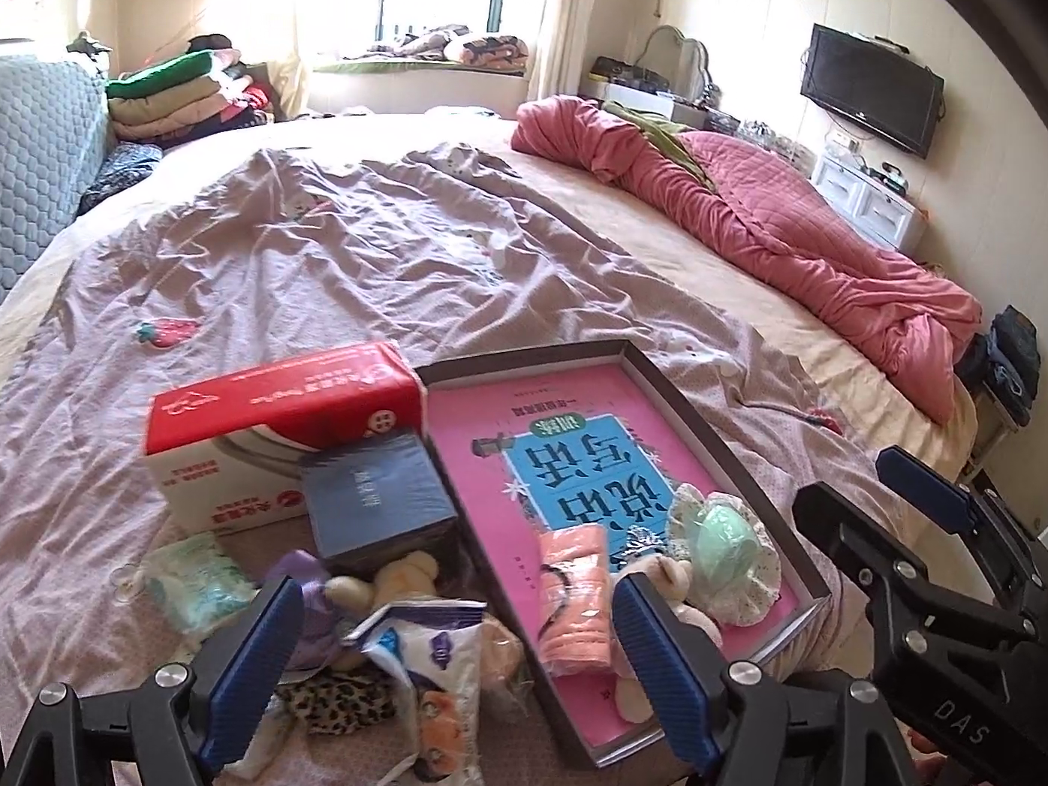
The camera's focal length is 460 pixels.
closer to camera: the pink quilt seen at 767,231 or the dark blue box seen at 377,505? the dark blue box
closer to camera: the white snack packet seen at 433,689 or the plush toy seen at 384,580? the white snack packet
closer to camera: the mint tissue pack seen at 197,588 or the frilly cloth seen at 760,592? the mint tissue pack
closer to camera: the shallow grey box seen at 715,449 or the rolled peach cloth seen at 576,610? the rolled peach cloth
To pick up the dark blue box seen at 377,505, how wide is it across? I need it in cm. about 7.7 centimeters
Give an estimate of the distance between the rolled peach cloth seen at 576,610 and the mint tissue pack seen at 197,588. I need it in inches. about 8.4 inches
